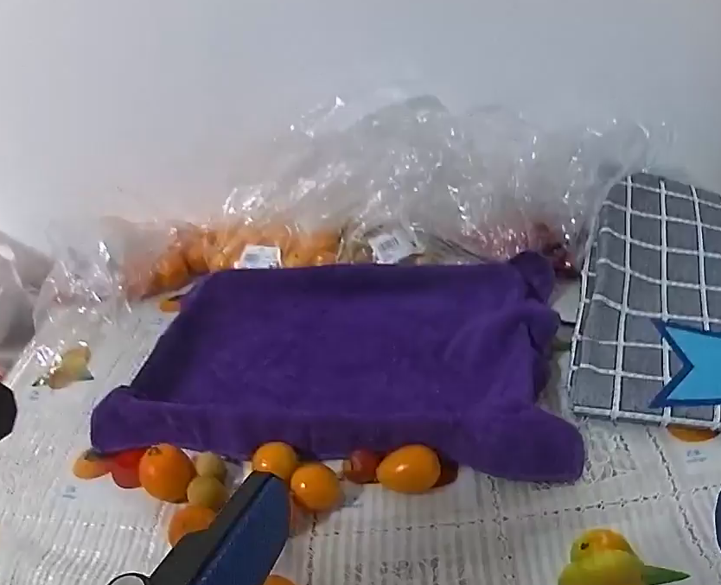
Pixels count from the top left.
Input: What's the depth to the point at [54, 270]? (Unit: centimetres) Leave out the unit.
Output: 57.8
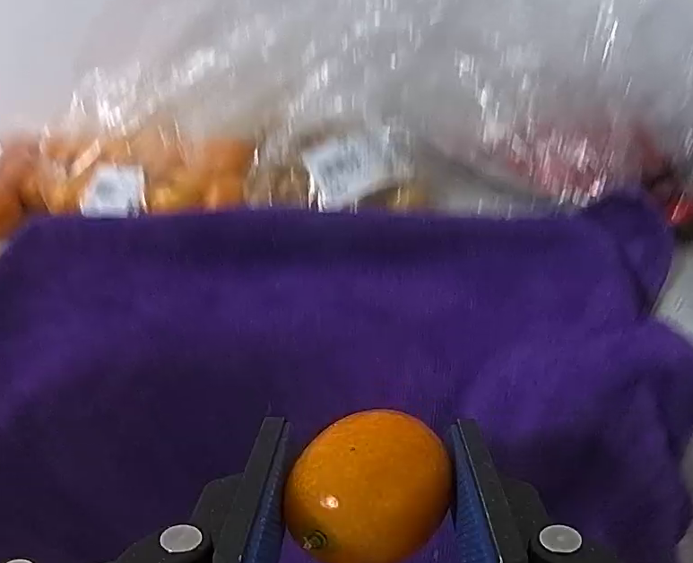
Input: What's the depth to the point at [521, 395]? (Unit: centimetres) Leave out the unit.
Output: 19.4
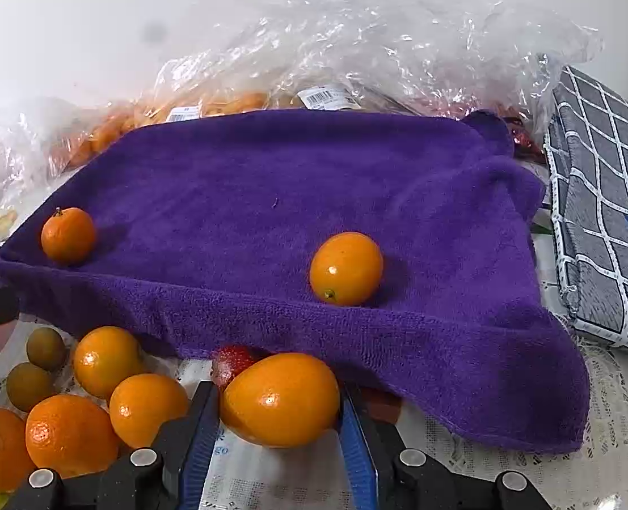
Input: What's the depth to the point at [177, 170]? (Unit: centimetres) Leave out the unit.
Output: 29.1
